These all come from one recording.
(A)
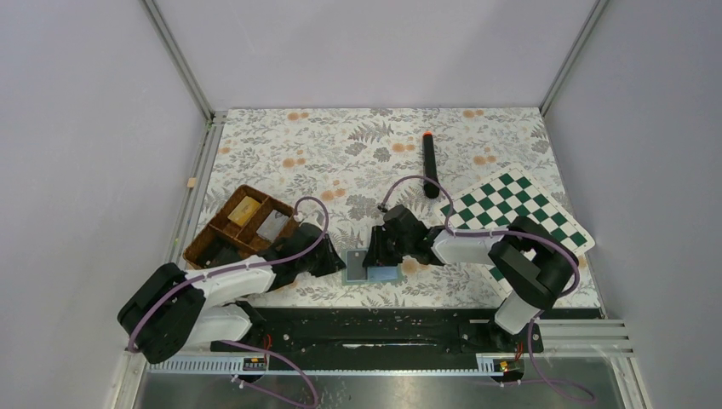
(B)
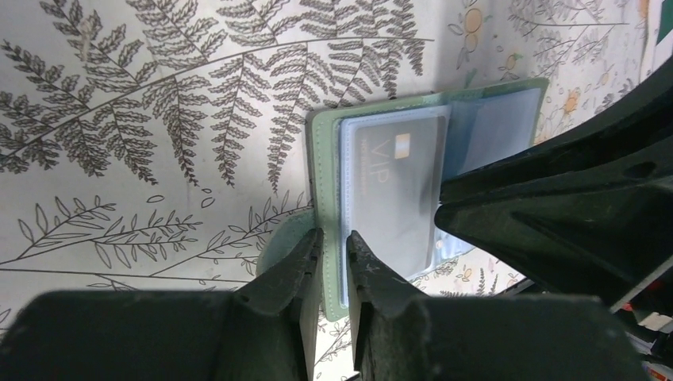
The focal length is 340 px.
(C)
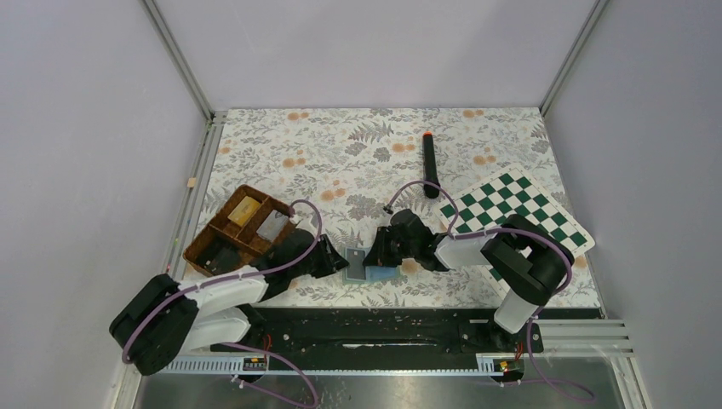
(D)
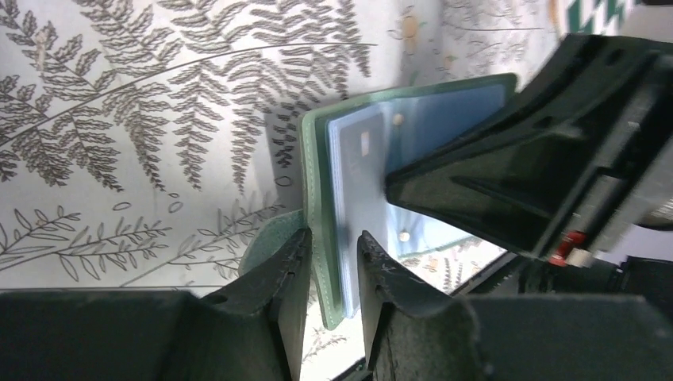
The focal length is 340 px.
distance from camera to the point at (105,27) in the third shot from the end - 4 inches
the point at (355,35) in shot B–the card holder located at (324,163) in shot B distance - 2 inches
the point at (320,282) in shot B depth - 6 inches
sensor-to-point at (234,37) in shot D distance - 5 inches
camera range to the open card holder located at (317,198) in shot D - 6 inches
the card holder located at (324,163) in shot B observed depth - 6 inches
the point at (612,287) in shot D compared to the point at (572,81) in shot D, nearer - The point at (572,81) in shot D
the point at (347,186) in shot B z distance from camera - 6 inches
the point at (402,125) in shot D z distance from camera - 7 inches
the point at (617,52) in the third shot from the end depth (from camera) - 10 inches
